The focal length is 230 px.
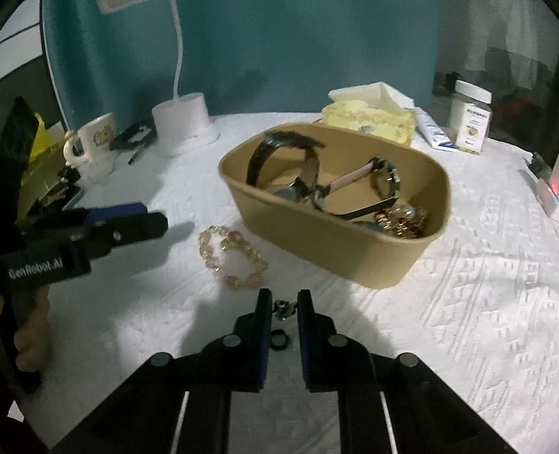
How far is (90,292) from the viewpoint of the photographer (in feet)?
0.517

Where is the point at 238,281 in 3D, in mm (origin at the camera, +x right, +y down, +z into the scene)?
(-29, 38, 159)

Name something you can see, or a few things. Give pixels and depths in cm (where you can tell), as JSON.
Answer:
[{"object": "beaded bracelet", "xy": [234, 260]}, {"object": "small dark earring", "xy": [281, 309], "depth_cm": 12.4}, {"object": "tan box", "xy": [355, 263], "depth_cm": 13.3}, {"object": "counter", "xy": [488, 284]}]

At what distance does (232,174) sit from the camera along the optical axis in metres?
0.180

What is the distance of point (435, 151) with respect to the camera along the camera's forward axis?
0.903 feet

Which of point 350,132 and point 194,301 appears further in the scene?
point 350,132

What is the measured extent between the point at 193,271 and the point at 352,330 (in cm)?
12.2

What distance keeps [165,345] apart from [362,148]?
22.4cm

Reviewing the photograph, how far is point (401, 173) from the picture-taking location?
183 millimetres

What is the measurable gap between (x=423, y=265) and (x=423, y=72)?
339 millimetres

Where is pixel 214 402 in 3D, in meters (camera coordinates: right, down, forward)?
(-0.018, 0.047, 0.048)

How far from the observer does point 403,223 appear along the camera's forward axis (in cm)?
15.5

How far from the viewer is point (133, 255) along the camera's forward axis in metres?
0.186

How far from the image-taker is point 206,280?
162 mm

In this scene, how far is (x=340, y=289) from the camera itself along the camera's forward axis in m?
0.147

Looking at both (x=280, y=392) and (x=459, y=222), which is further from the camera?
(x=459, y=222)

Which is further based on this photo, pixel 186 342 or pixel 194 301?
pixel 194 301

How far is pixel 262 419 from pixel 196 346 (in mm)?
61
